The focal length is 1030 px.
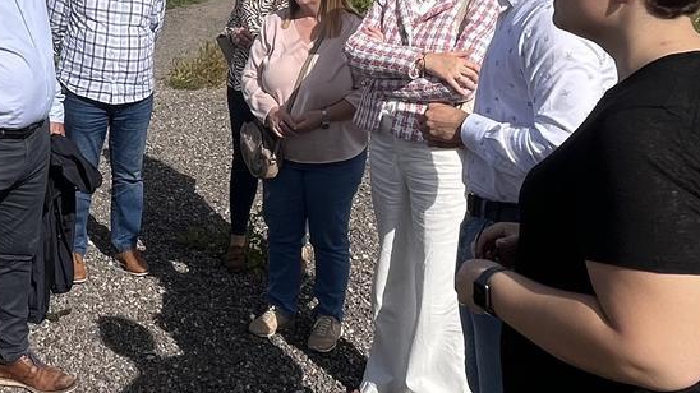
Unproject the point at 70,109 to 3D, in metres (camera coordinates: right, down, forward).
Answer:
(-1.56, -0.49, 5.62)

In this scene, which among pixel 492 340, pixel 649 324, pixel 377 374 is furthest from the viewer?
pixel 377 374

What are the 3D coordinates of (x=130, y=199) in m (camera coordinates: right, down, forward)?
(-1.24, 0.02, 5.70)

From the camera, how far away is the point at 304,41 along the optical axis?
4761mm

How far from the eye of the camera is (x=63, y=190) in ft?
15.2

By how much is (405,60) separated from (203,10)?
18.3m

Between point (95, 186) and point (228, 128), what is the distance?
463 cm

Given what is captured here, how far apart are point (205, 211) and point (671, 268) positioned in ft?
18.0

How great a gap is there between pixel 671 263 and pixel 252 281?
4.19 m

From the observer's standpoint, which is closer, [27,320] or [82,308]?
[27,320]

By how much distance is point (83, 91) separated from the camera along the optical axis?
555 cm

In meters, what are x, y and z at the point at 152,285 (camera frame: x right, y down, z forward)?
(-1.07, 0.48, 5.50)

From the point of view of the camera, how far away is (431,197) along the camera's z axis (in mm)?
3798

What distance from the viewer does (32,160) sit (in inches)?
154

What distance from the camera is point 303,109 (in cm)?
458

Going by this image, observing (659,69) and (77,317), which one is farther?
(77,317)

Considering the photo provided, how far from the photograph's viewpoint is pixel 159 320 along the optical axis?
16.4 feet

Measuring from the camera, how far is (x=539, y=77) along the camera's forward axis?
276 cm

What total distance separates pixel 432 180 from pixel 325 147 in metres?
0.95

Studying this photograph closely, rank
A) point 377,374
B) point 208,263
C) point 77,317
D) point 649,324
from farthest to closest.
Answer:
point 208,263 > point 77,317 > point 377,374 > point 649,324

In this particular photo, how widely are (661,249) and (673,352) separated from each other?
17 cm

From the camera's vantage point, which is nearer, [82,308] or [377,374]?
[377,374]

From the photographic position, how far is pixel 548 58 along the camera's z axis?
108 inches
